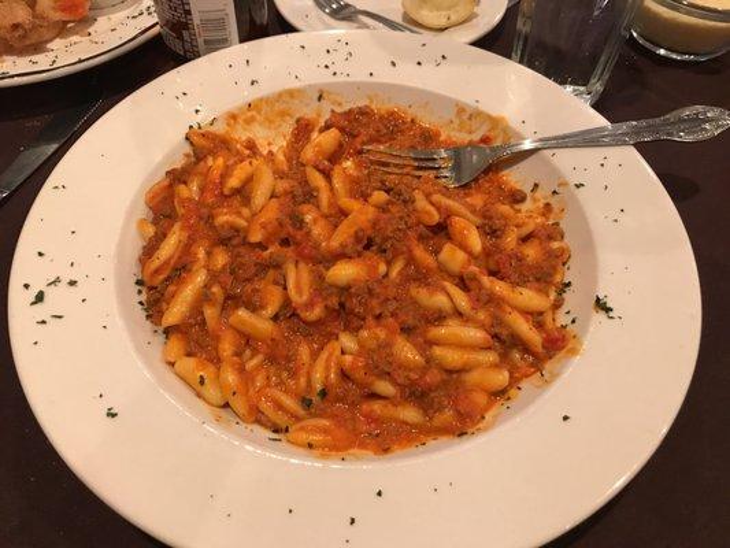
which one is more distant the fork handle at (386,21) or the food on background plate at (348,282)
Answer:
My answer is the fork handle.
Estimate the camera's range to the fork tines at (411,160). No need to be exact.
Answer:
I'd estimate 51 centimetres.
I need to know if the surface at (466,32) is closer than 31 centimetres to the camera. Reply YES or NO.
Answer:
NO
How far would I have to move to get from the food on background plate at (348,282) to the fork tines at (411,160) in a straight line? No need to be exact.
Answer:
9 centimetres
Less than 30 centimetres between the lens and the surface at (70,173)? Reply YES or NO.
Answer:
NO
